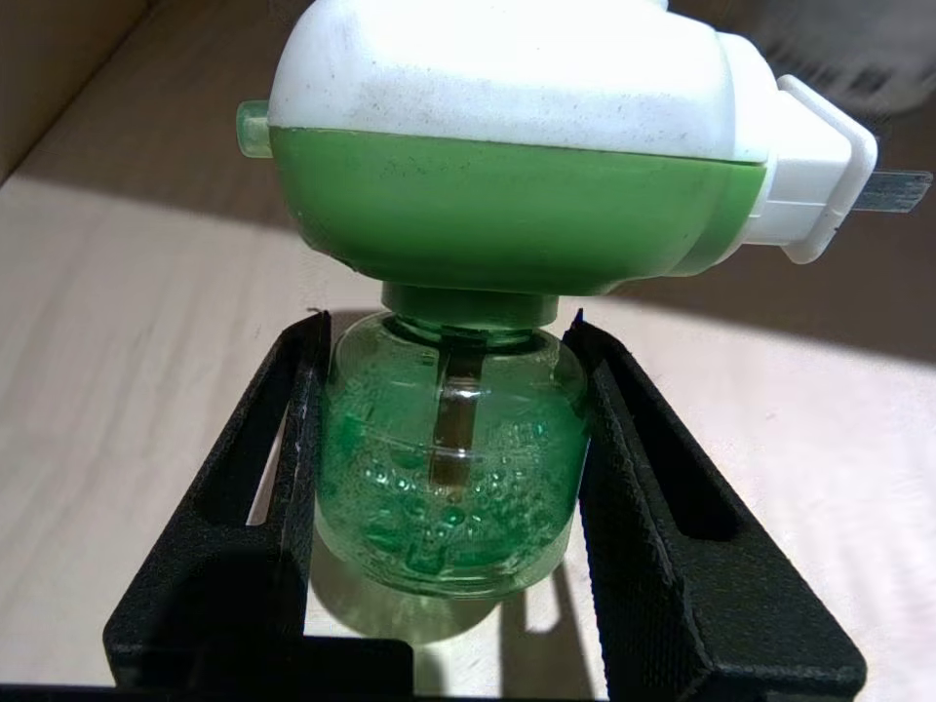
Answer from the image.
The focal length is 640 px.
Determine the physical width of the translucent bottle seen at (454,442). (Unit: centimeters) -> Roughly 4.4 cm.
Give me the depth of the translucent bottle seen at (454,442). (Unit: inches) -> That's 4.0 in.
